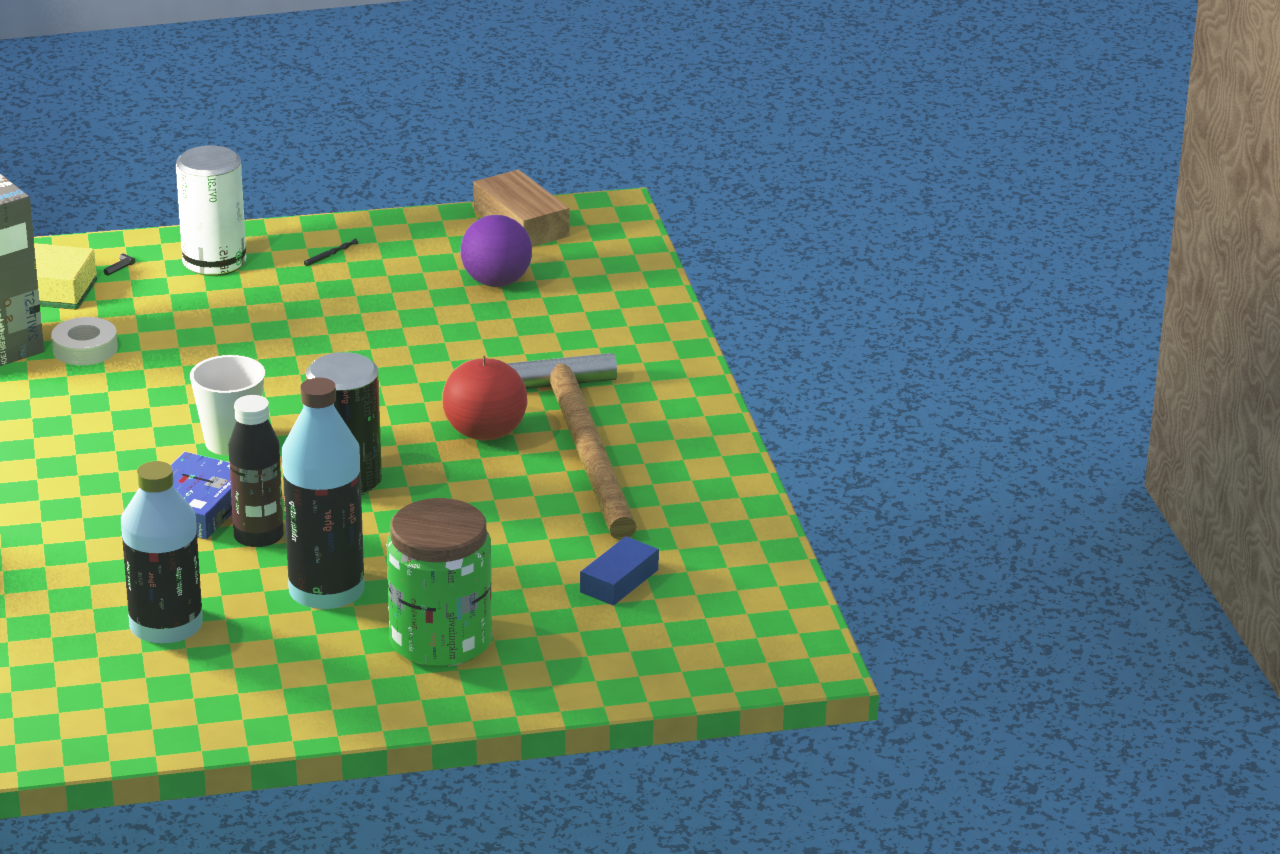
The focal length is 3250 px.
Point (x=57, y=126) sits 18.2 ft from the camera.
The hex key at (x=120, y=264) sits 11.1 ft from the camera.
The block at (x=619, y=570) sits 9.4 ft from the camera.
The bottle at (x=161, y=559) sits 9.1 ft from the camera.
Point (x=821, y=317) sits 16.4 ft from the camera.
